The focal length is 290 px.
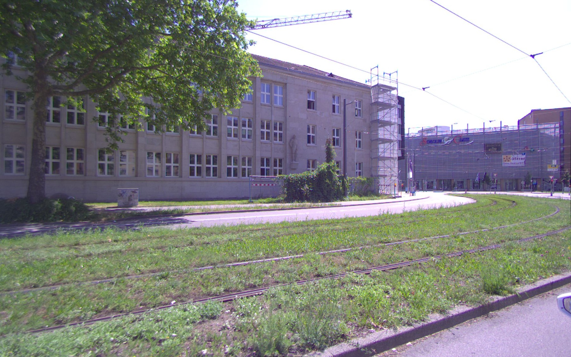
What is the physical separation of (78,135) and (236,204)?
13958mm

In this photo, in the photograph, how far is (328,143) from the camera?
2744 cm

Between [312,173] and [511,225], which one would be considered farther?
[312,173]

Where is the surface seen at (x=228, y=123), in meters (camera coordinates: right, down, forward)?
(-5.43, -5.06, 26.80)

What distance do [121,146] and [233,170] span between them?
1230cm

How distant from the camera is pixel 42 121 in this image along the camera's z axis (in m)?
12.8

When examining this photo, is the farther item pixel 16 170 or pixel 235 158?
pixel 235 158

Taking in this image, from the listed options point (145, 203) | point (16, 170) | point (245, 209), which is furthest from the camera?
point (16, 170)

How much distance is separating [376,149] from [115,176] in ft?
84.0

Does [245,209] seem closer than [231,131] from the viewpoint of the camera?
Yes

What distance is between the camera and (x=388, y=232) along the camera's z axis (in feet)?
25.0

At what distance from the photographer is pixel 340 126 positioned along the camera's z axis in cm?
3257

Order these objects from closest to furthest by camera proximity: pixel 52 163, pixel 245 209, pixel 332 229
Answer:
1. pixel 332 229
2. pixel 245 209
3. pixel 52 163

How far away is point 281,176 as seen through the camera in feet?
80.6

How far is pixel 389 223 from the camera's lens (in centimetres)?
892

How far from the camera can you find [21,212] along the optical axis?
11710mm

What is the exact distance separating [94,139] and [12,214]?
37.6ft

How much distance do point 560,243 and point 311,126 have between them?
28.1 m

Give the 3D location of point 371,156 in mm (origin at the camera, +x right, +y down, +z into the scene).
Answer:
(9618, -2717, 33831)

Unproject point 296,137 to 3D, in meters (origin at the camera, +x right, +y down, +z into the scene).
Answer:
(0.88, -4.21, 29.75)

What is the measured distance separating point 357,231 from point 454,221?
4383mm

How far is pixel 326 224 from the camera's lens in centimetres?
846

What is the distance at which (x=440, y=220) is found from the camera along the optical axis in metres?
10.1
